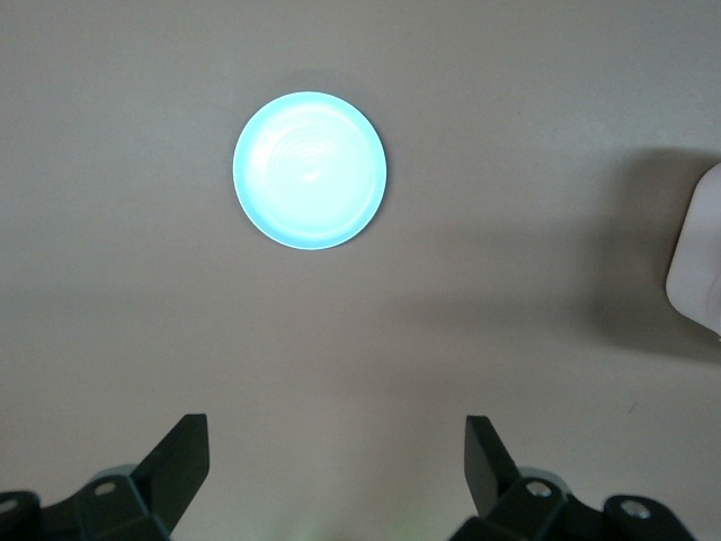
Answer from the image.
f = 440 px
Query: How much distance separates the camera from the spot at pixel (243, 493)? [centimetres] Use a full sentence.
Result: Relative to the camera, the spot at pixel (243, 493) sits at a depth of 65.0 centimetres.
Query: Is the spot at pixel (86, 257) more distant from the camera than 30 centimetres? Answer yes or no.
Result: yes
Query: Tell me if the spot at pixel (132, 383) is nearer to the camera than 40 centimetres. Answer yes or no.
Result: no
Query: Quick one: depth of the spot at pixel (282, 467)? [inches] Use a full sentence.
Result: From where the picture was taken, the spot at pixel (282, 467) is about 25.1 inches away.
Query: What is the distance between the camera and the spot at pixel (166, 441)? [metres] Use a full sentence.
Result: The spot at pixel (166, 441) lies at roughly 0.129 metres from the camera.
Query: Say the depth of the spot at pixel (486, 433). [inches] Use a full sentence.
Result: The spot at pixel (486, 433) appears at a camera distance of 5.3 inches.
